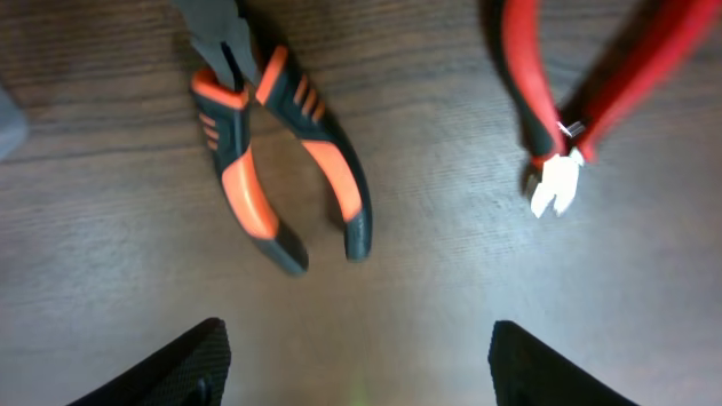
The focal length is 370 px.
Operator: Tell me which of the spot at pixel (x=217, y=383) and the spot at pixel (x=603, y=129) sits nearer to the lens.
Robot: Weighing the spot at pixel (x=217, y=383) against the spot at pixel (x=603, y=129) for camera distance, the nearer is the spot at pixel (x=217, y=383).
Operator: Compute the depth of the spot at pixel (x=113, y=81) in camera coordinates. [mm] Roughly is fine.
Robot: From where the picture was taken, the spot at pixel (x=113, y=81) is about 127 millimeters away.
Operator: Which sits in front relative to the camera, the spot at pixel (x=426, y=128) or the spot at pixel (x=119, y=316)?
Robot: Out of the spot at pixel (x=426, y=128) and the spot at pixel (x=119, y=316), closest to the camera is the spot at pixel (x=426, y=128).
